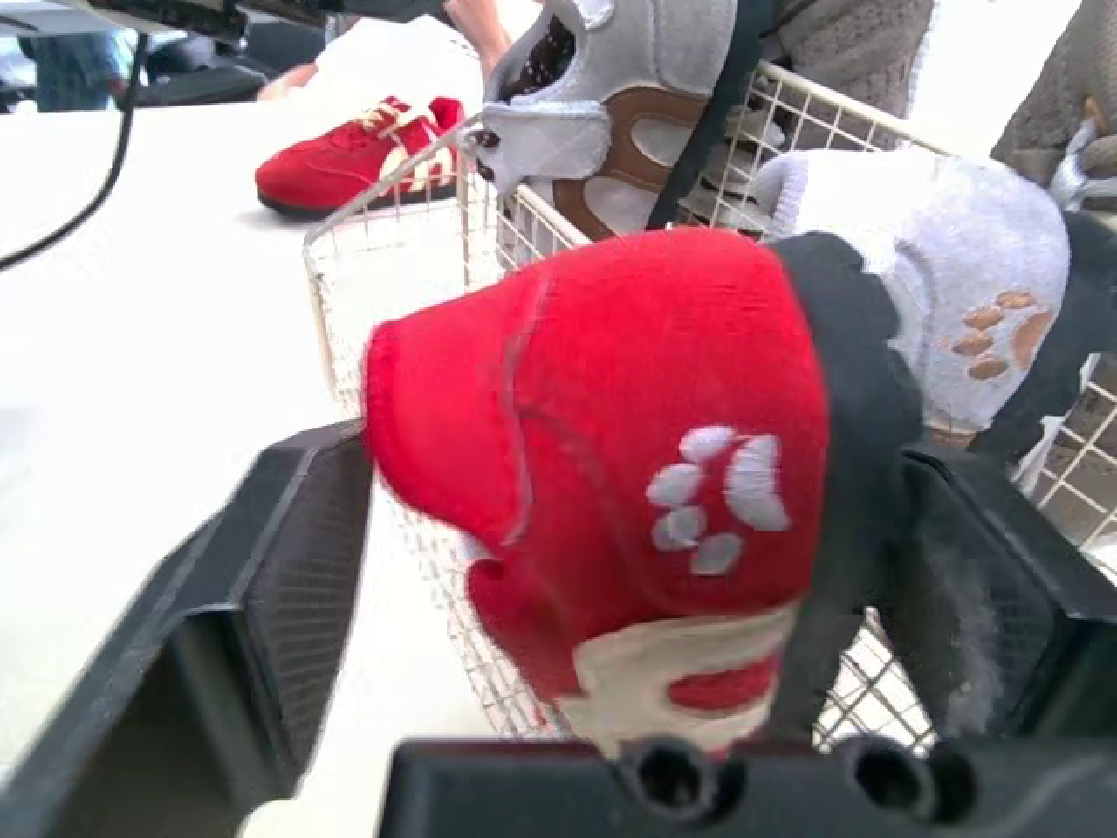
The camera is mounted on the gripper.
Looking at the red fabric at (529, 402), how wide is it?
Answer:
It's about 0.049 meters across.
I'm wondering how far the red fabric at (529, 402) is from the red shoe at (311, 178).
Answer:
roughly 0.471 meters
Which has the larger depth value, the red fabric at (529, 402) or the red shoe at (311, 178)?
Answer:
the red shoe
